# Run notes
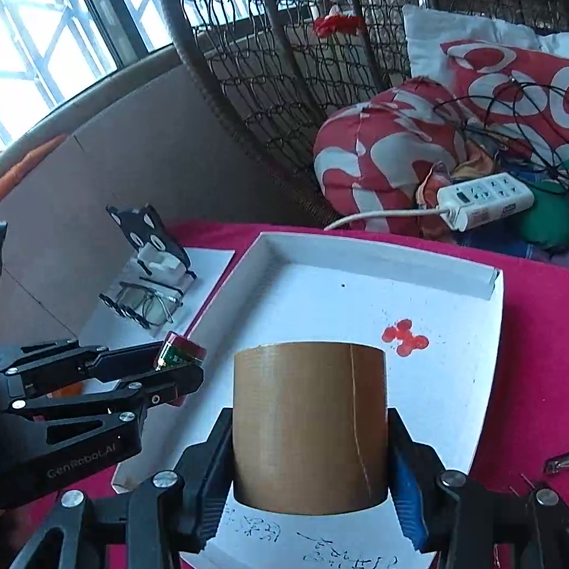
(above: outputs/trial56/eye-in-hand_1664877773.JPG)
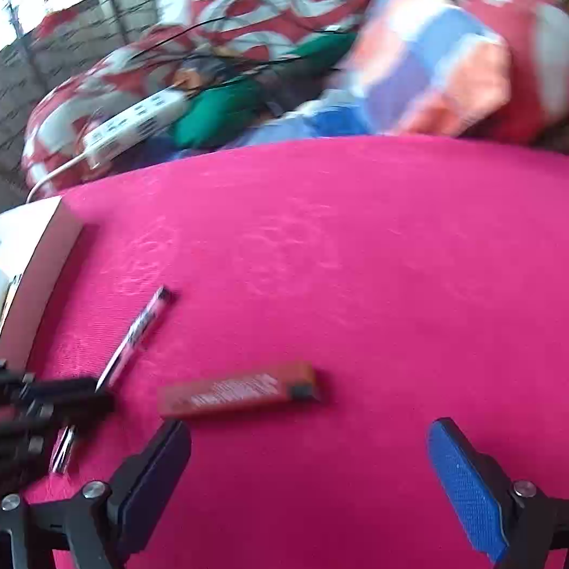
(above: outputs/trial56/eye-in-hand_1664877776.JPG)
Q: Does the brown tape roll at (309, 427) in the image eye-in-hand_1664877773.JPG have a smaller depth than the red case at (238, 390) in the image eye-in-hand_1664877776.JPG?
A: Yes
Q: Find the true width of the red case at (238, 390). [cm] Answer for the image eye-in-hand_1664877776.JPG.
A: 1.7 cm
